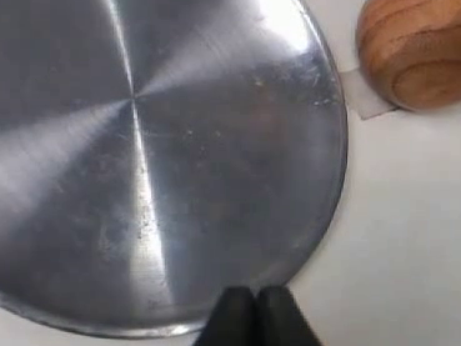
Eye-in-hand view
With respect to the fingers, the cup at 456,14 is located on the right.
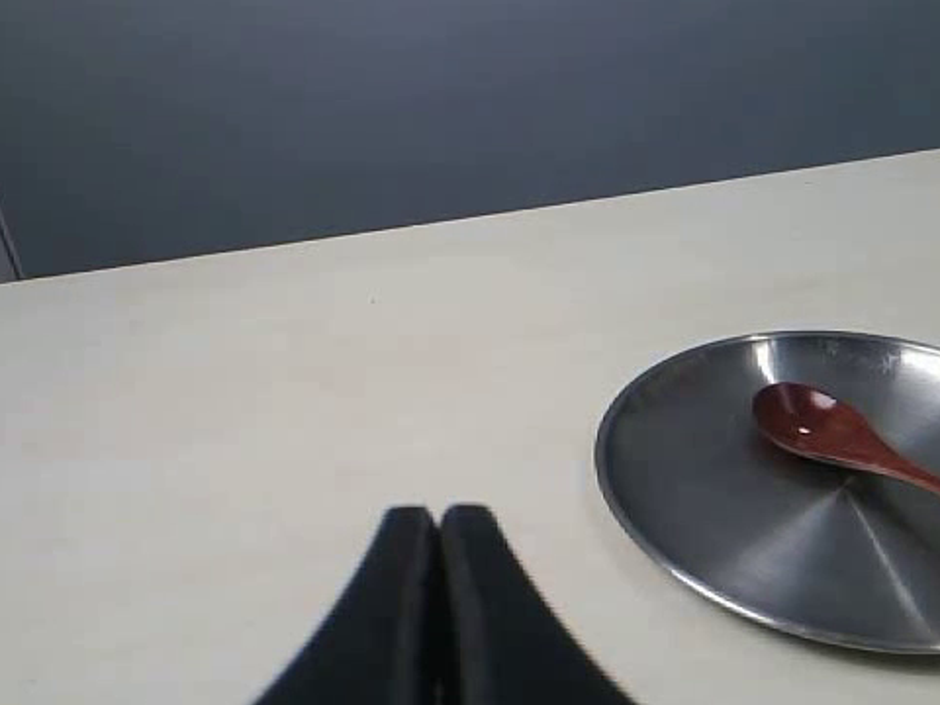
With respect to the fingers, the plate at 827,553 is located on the right.
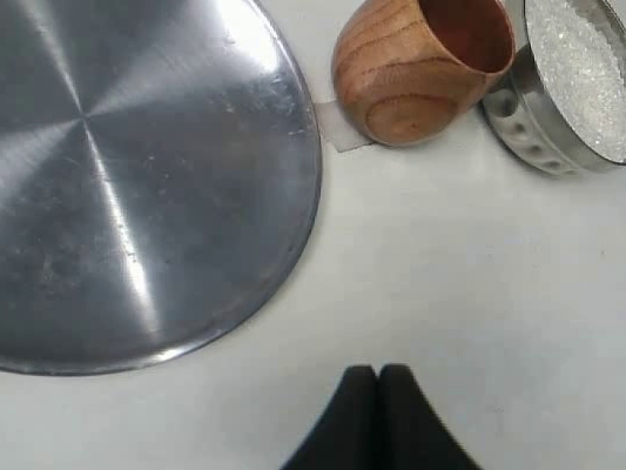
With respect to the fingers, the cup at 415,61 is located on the right.
